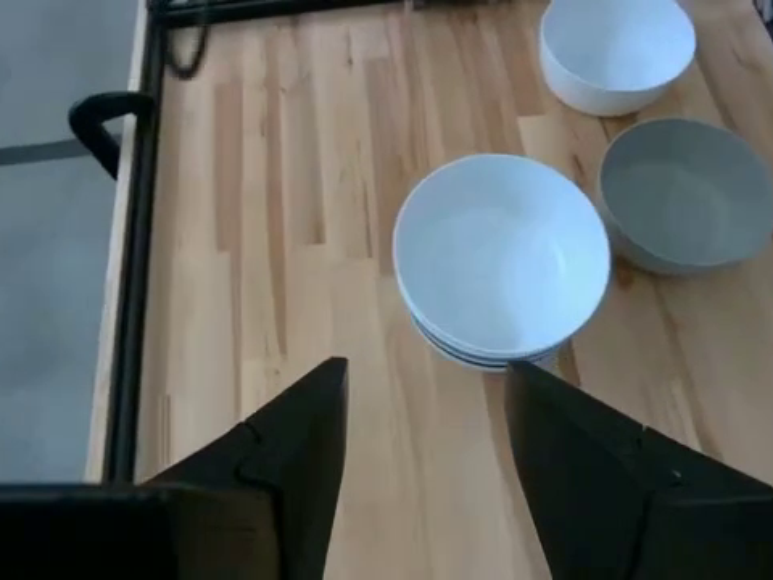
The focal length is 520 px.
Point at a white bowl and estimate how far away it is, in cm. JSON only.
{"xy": [615, 42], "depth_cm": 59.6}
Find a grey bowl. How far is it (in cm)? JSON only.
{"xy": [686, 182], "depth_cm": 53.5}
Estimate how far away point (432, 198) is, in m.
0.393
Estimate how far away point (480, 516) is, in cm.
43.9
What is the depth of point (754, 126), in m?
0.566
